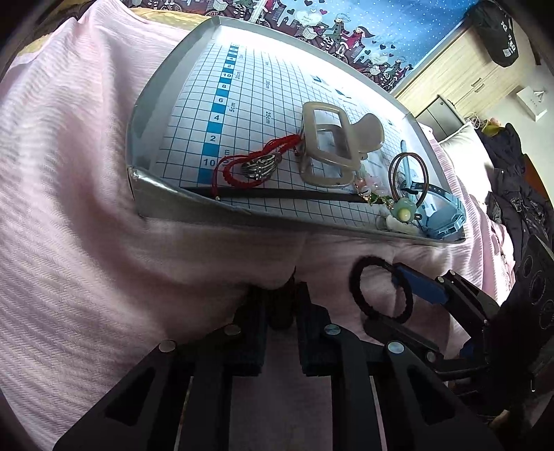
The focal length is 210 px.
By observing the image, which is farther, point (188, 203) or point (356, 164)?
point (356, 164)

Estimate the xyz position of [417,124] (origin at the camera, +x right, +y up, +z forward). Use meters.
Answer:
(0.241, 0.190, 0.274)

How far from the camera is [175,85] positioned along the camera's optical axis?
0.347 feet

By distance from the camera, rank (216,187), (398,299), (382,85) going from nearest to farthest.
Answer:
(216,187) < (398,299) < (382,85)

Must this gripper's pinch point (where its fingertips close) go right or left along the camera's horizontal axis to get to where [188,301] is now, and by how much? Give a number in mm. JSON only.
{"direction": "left", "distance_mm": 37}

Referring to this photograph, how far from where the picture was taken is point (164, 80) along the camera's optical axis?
9.0 centimetres

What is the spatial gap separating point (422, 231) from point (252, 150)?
0.195 m

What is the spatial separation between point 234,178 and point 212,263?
48 mm

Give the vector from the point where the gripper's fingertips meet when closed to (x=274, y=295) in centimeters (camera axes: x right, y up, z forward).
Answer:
(-0.2, 0.4, -2.7)

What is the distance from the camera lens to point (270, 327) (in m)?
0.101

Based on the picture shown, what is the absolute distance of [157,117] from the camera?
9.1cm

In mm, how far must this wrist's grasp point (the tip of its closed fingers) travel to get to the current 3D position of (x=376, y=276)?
68

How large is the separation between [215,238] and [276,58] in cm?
23.5

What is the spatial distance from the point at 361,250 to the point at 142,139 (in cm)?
14.3

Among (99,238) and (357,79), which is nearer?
(99,238)

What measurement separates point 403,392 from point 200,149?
0.477 ft

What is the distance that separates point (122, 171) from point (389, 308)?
0.577 feet

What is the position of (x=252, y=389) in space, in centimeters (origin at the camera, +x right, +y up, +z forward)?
(-1.2, -7.3, 8.0)

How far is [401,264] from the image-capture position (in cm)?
14.9

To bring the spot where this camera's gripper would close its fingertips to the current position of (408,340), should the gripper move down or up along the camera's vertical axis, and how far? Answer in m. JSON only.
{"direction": "down", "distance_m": 0.027}

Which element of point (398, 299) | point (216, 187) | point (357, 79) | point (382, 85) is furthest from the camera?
point (382, 85)

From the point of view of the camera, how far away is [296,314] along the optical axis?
0.303ft

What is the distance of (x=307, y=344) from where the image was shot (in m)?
0.073

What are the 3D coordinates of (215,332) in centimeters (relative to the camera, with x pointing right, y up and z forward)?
(-2.5, -4.0, 7.6)

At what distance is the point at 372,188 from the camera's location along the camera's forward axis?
14.9 cm

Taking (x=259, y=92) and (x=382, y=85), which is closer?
(x=259, y=92)

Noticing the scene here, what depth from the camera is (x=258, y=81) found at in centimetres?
15.5
